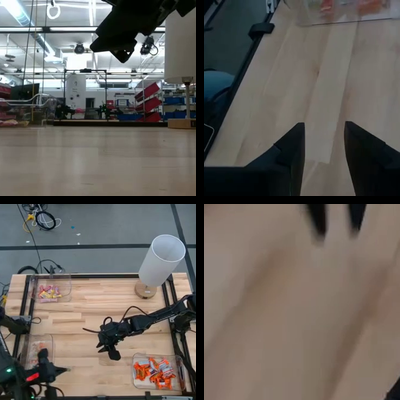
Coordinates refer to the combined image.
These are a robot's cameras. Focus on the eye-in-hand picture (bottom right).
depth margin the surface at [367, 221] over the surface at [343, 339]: 0.084 meters
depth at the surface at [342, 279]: 0.437 meters
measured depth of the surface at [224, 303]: 0.445 meters
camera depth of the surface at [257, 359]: 0.401 meters
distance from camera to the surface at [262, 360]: 0.400 meters
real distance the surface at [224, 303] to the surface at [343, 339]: 0.137 meters
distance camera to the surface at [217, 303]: 0.446 meters
